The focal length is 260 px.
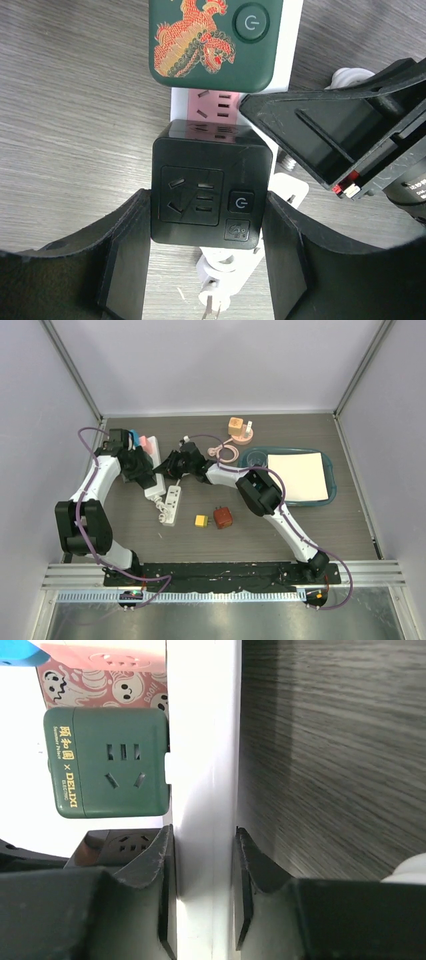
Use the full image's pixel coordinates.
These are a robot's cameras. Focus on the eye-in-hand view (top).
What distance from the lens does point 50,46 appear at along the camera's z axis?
18.4 cm

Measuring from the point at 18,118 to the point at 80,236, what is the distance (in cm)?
17.2

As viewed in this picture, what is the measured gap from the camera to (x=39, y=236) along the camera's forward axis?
24.5 centimetres

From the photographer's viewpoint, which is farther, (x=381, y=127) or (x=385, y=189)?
(x=385, y=189)

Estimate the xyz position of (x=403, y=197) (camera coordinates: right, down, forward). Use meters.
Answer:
(0.131, 0.025, 0.178)

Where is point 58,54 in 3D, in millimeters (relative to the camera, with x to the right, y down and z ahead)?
(-113, -78, 187)

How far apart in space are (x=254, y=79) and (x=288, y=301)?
0.300ft

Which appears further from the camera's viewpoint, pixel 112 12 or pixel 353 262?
pixel 112 12

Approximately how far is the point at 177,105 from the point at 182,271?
0.701 ft

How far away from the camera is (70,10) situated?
178 millimetres

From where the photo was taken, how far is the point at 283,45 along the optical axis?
0.165m

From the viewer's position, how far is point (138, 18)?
0.623ft

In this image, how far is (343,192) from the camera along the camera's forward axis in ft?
0.568

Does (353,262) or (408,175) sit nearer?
(353,262)

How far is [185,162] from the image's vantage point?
0.408 feet

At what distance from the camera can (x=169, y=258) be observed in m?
0.295

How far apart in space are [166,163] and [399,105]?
134 mm

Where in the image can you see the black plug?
[210, 190]
